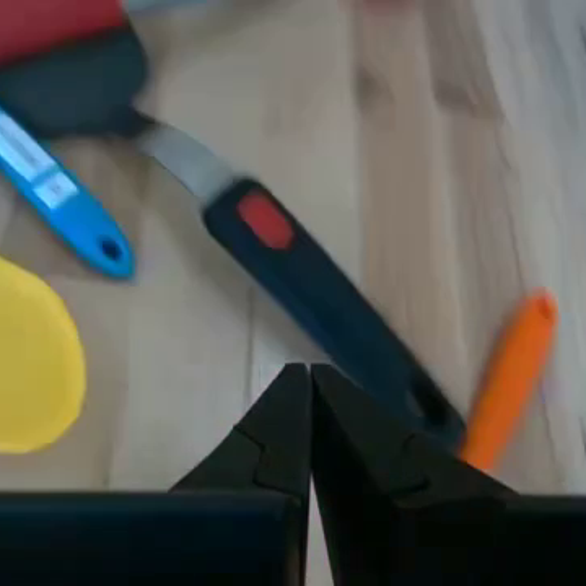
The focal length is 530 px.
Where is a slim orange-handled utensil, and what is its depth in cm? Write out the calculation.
Pixel: (510, 376)
Edges: (487, 369), (534, 389)
Span in pixels = sqrt((534 - 487)**2 + (389 - 369)**2) = 51 px
True span ~ 2.0 cm
Depth = focal length * true span / span in pixels = 530 * 2.0 / 51 = 20.8 cm
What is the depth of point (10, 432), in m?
0.148
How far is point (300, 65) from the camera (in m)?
0.244
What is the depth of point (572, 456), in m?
0.204
